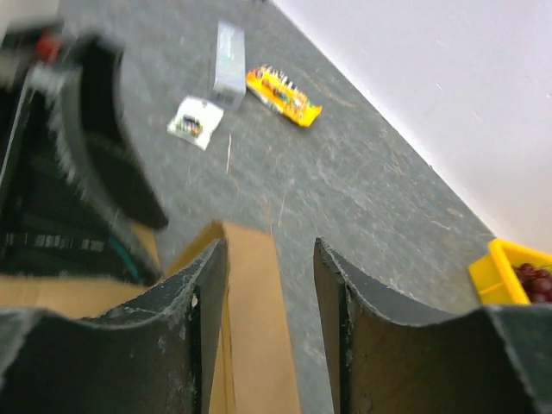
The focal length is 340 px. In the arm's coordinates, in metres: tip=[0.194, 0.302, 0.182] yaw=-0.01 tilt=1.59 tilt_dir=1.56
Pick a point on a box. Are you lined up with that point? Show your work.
Box: pixel (227, 85)
Going straight down, the gripper lands at: (182, 357)
Error right in the image ≈ -0.004 m
Error up in the image ≈ 0.326 m
Image right, in the arm's axes = (cos(yaw), sin(yaw)) = (cos(-0.01), sin(-0.01)) = (1.000, -0.010)
Image up, in the arm's axes = (-sin(yaw), cos(yaw)) = (0.010, 1.000)
Move = error right * image right + error up * image up = -0.004 * (1.000, -0.010) + 0.326 * (0.010, 1.000) = (-0.001, 0.326) m
Goal = tip + move = (0.194, 0.302) + (-0.001, 0.326) = (0.193, 0.628) m
Distance to move = sqrt((-0.001)^2 + 0.326^2) = 0.326 m
Lined up (within 0.02 m)? 0.326 >= 0.02, so no
